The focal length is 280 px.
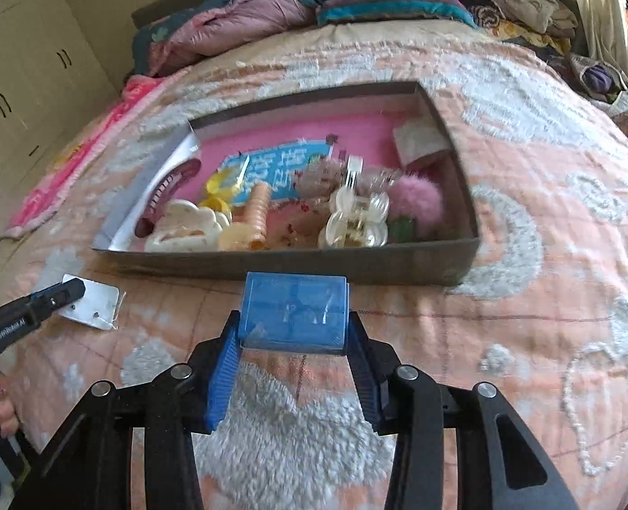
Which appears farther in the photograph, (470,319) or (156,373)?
(156,373)

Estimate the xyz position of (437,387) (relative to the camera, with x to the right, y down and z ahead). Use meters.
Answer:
(0.036, 0.038, 0.068)

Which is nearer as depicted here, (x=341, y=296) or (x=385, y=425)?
(x=385, y=425)

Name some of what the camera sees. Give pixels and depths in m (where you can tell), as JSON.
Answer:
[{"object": "pink pompom", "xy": [416, 197], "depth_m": 0.143}, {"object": "clear blue plastic box", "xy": [294, 301]}]

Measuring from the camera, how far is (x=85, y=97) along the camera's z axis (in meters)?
1.588

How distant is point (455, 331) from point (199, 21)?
1.363 m

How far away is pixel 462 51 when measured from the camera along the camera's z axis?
40.0 centimetres

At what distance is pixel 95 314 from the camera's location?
0.604ft

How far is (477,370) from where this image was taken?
11.8 cm

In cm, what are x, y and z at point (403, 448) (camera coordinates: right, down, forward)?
(2.1, 4.4, 5.0)

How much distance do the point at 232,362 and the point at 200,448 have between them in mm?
88

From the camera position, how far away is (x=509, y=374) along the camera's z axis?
110 mm

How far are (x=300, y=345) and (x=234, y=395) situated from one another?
0.074 m

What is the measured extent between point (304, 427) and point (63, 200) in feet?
2.222

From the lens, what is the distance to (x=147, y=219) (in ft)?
0.707

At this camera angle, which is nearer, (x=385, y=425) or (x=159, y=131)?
(x=385, y=425)

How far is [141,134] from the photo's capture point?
0.470 meters

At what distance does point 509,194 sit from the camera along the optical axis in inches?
6.79
